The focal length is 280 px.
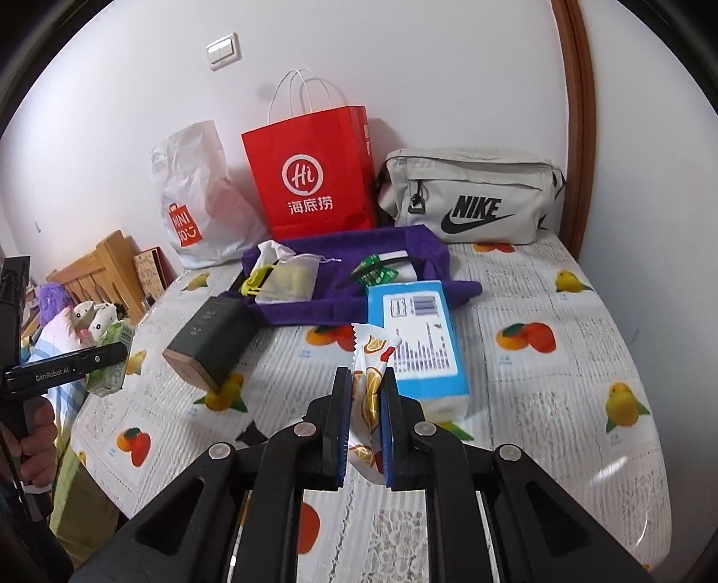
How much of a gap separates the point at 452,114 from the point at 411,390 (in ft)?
1.840

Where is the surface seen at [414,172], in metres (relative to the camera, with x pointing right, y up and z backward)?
(0.091, 0.244, -0.462)

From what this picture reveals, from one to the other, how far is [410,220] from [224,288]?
0.390m

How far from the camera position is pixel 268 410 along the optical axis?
286 mm

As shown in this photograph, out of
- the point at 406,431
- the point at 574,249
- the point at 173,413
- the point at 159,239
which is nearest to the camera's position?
the point at 406,431

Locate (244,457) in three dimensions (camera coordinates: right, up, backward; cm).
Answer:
(-3.5, -4.4, -6.6)

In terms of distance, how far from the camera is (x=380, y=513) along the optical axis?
18.7cm

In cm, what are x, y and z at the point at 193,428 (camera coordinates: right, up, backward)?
(-21.1, -15.1, -26.9)

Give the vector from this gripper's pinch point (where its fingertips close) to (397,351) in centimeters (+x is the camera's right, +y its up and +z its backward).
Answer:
(3.0, -0.7, -12.6)

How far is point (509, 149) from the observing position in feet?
1.573

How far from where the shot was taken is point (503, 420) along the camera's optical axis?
23.5cm

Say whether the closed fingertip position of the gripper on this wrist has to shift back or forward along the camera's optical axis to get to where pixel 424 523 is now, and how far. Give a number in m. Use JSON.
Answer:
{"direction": "forward", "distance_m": 0.044}

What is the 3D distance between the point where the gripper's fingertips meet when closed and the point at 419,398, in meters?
0.106

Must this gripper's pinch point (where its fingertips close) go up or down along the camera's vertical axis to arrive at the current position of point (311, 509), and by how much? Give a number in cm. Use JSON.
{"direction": "down", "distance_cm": 14.7}

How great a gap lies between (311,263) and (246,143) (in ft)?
0.986

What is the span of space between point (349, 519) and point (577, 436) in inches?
9.28

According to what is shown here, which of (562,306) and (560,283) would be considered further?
(560,283)

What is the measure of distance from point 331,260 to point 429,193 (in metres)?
0.220

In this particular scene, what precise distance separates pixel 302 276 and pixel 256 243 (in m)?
0.238

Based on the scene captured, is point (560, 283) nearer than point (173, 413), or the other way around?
point (173, 413)

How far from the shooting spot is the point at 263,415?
28.1 cm

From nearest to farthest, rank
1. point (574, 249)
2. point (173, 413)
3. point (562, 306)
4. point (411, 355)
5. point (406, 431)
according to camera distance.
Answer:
point (406, 431) < point (411, 355) < point (173, 413) < point (562, 306) < point (574, 249)

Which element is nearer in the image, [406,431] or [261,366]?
[406,431]

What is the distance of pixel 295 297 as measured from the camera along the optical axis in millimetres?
398

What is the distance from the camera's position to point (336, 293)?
429mm

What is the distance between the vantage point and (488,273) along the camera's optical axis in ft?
1.392

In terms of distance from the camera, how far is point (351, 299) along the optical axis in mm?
360
